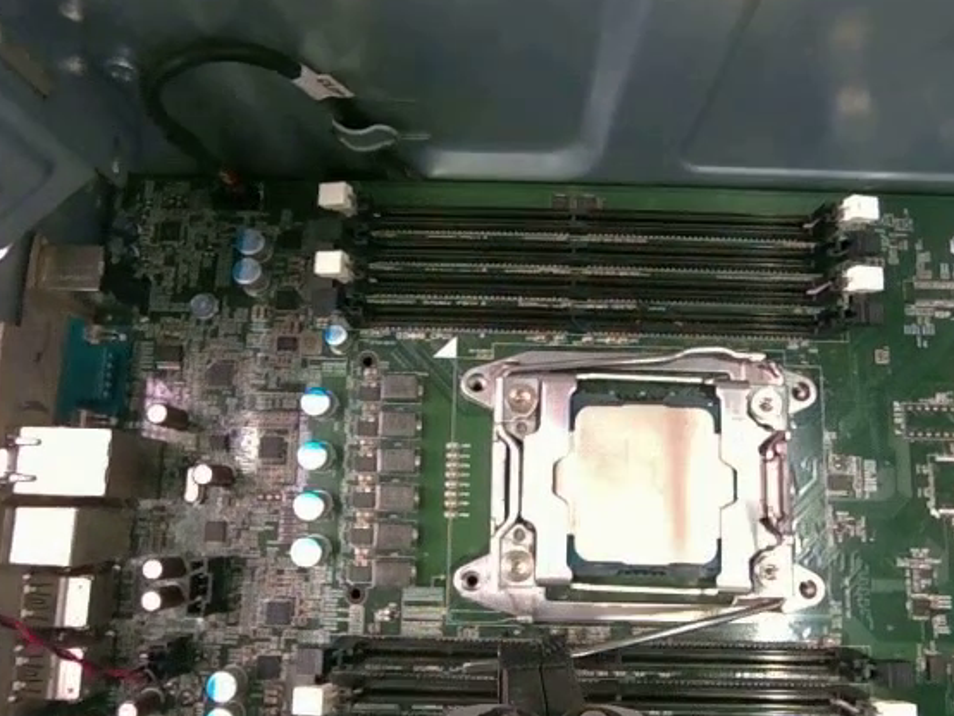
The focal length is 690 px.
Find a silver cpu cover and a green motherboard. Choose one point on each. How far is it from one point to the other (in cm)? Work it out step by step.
Silver cpu cover: at (638, 479), depth ≈ 18.7 cm
Green motherboard: at (920, 448), depth ≈ 19.6 cm
Gap across the image ≈ 8.5 cm
Depth gap = 19.6 - 18.7 = 0.9 cm
Straight-line distance = sqrt(gap across the image^2 + depth gap^2) = sqrt(8.5^2 + 0.9^2) = 8.5 cm
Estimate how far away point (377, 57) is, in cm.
15.9
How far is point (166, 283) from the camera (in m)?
0.20
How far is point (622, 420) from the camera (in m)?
0.19
